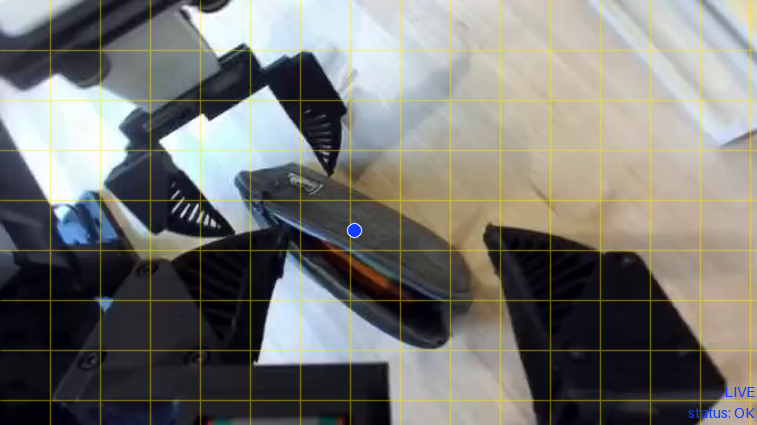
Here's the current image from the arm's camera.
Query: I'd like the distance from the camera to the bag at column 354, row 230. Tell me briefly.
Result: 34.9cm.
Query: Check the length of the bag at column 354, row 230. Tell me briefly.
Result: I'd say 23.5cm.
